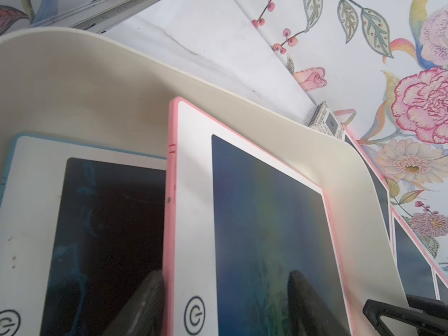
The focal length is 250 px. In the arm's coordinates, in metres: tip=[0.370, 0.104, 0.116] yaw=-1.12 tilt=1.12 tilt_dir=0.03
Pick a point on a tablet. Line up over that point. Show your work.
Tablet: at (247, 228)
Going straight down, the gripper lands at: (137, 287)
Offset right in the picture ≈ 0.037 m
Offset up in the picture ≈ 0.030 m
Picture right, in the arm's axes = (cos(yaw), sin(yaw)) = (cos(-1.12), sin(-1.12)) = (0.436, -0.900)
Picture up, in the arm's axes = (-sin(yaw), cos(yaw)) = (0.900, 0.436)
Move = offset right × picture right + offset up × picture up = 0.037 × (0.436, -0.900) + 0.030 × (0.900, 0.436) = (0.043, -0.020) m
New position = tip + move = (0.370, 0.104) + (0.043, -0.020) = (0.413, 0.084) m
Distance to move = √(0.043² + (-0.020)²) = 0.047 m
Already lined up (within 0.02 m)? 0.047 ≥ 0.02, so no
